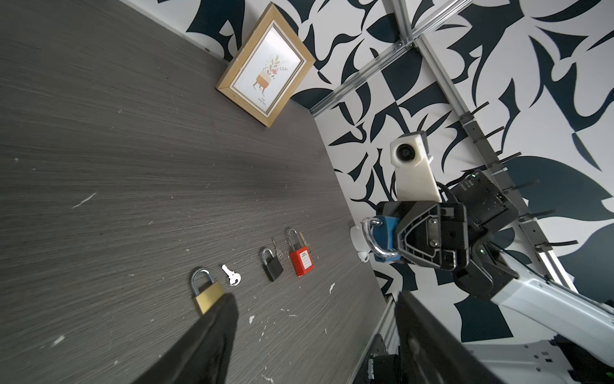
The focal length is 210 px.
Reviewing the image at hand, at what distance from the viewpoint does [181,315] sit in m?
0.25

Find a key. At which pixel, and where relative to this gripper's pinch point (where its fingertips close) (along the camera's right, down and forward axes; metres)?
(231, 276), offset (-0.121, 0.075, 0.219)

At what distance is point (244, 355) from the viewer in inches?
11.22

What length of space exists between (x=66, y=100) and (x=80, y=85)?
29 millimetres

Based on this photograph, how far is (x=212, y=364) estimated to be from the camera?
7.8 centimetres

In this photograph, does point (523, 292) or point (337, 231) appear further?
point (337, 231)

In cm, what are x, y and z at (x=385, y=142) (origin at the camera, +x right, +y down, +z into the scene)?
(25.9, -14.2, 79.0)

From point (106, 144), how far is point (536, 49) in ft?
3.18

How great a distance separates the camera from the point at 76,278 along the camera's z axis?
0.20 meters

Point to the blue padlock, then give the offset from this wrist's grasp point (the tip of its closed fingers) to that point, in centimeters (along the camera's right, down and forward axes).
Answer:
[382,237], offset (6.0, -0.7, 9.2)

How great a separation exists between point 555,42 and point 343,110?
0.61 m

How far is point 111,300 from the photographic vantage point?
0.21 m

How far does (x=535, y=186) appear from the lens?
582mm

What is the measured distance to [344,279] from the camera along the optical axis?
0.56 m

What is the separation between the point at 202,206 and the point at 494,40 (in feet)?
2.89

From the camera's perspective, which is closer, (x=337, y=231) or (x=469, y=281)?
(x=469, y=281)

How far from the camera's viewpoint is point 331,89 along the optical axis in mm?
864

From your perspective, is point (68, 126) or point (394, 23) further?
point (394, 23)

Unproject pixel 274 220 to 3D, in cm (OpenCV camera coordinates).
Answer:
(-8.1, 7.1, 44.0)
